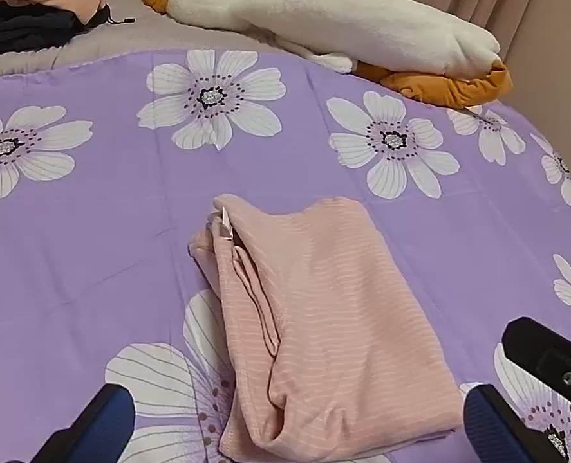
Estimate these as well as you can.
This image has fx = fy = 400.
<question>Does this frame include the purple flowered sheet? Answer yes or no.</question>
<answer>Yes</answer>
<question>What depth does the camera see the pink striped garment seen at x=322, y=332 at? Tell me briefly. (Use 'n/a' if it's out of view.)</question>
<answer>Somewhere near 30.0 centimeters.</answer>
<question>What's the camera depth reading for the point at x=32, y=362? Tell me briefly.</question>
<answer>Roughly 23.4 centimeters.</answer>
